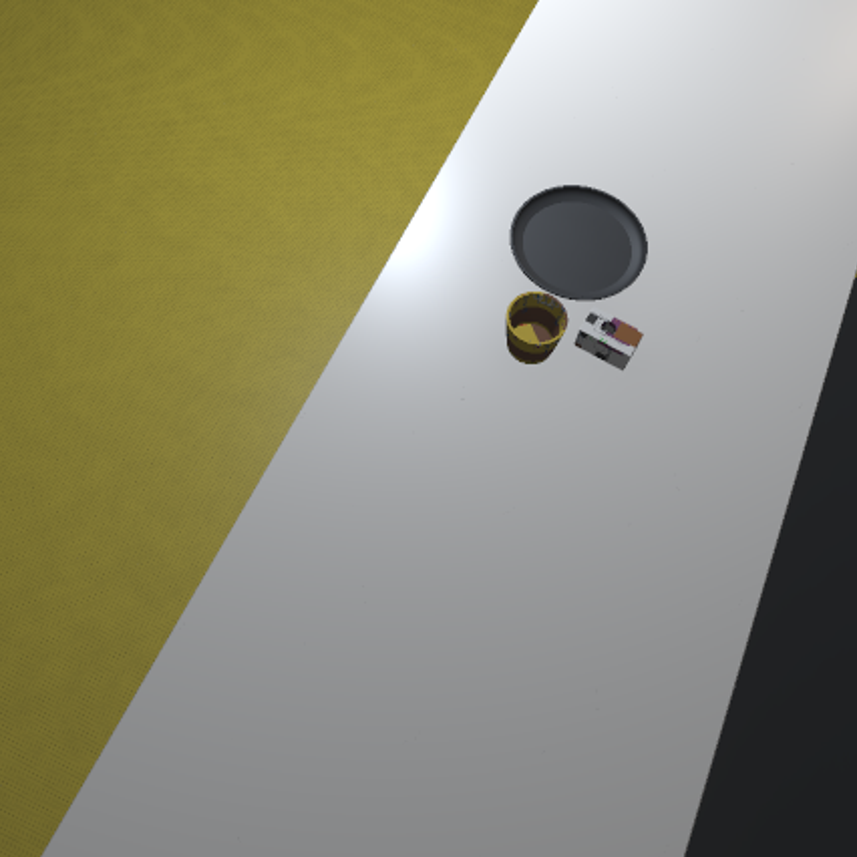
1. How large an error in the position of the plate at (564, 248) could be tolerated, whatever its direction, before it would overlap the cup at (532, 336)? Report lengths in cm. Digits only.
4.6
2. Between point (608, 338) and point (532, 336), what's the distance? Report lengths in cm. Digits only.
10.6
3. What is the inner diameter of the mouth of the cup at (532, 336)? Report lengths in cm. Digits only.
7.4
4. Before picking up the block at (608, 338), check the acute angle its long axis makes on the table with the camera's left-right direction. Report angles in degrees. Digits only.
31
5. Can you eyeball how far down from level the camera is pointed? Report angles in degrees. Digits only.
65
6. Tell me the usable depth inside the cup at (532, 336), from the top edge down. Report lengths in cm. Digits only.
6.0
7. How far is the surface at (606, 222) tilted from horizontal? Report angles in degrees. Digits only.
2
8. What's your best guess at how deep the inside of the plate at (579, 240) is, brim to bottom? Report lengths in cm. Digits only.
1.3
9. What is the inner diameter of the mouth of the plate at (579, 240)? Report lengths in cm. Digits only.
19.6
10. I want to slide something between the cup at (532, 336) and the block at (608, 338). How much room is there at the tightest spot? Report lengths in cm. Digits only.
2.4
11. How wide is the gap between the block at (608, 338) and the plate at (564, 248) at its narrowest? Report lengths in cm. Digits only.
2.6
